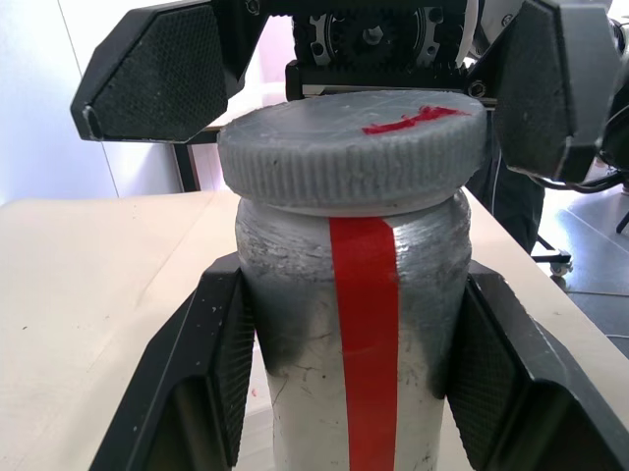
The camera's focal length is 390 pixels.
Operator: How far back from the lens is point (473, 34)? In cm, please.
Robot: around 11.8 centimeters
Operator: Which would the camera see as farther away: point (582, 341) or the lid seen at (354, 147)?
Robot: point (582, 341)
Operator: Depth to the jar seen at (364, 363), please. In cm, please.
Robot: around 6.8 centimeters
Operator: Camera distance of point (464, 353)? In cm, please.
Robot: around 7.4 centimeters
